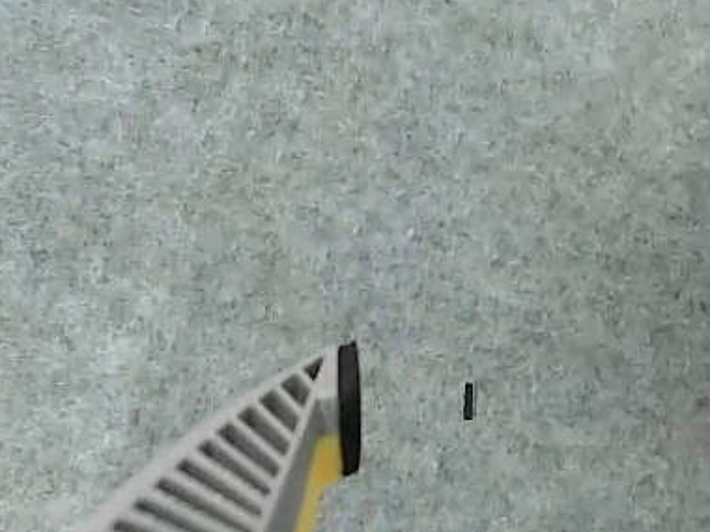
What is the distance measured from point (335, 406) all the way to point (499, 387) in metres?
0.181

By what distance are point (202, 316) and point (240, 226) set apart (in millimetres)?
33

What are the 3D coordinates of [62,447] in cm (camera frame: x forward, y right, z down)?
(27.8, -9.2, 5.7)

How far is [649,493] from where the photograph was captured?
0.975ft

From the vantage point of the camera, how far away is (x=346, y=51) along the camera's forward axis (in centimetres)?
30.2

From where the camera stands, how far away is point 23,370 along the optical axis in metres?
0.280

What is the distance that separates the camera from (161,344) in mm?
285

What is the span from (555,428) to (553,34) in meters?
0.143

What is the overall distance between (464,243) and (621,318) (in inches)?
2.47

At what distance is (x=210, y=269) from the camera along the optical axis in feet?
0.948

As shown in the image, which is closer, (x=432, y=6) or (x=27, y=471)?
(x=27, y=471)

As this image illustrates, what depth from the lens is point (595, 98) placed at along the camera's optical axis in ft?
1.014

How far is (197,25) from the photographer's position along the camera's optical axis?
0.979 feet

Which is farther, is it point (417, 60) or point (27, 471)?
point (417, 60)

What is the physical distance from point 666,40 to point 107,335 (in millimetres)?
227

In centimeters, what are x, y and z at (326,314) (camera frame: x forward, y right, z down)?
(29.1, -1.0, 1.7)

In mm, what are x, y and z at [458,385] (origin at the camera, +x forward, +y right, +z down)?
(294, 36, 41)

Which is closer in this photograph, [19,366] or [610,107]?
[19,366]

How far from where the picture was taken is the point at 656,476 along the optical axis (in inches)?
11.73

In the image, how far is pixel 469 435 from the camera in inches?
11.52

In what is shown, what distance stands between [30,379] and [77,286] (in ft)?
0.107
